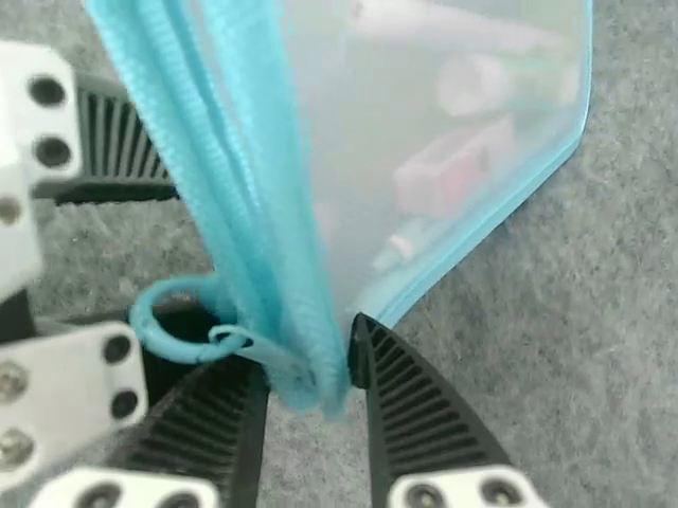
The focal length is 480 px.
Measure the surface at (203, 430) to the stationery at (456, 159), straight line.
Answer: roughly 0.152 metres
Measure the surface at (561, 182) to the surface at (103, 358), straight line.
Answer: roughly 0.216 metres
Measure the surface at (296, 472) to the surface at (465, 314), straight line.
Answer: roughly 0.101 metres
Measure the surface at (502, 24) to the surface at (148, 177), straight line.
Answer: roughly 0.176 metres
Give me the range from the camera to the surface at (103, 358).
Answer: roughly 0.085 metres
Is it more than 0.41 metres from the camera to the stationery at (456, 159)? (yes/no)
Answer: no
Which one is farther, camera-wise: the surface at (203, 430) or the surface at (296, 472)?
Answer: the surface at (296, 472)
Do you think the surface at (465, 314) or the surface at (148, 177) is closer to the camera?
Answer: the surface at (148, 177)
